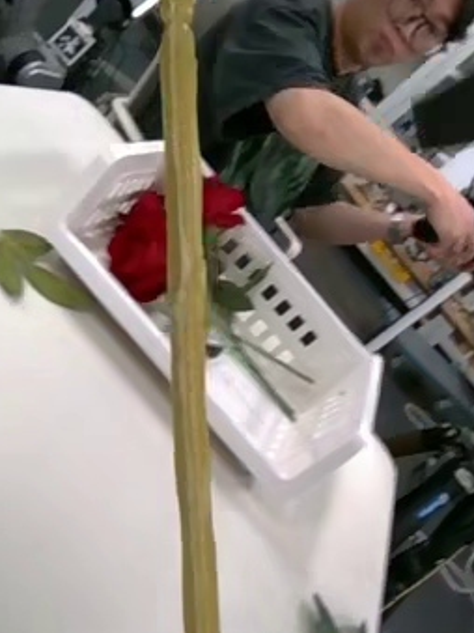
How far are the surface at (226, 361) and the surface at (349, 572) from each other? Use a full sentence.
The distance from the surface at (226, 361) to the surface at (349, 572) is 26.2 cm.
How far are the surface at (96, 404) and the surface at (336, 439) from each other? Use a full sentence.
The distance from the surface at (96, 404) to the surface at (336, 439) is 24.9 cm.
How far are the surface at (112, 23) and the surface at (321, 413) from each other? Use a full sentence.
The distance from the surface at (112, 23) to the surface at (321, 413) is 145.9 cm.
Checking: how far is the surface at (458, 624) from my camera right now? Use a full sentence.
Measured from the camera, the surface at (458, 624) is 280.9 cm away.
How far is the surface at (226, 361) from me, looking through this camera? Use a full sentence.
The depth at the surface at (226, 361) is 83.5 cm.
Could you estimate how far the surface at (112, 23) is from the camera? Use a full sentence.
Measured from the camera, the surface at (112, 23) is 192.7 cm away.
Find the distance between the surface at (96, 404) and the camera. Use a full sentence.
Judging by eye, the surface at (96, 404) is 60.9 cm from the camera.
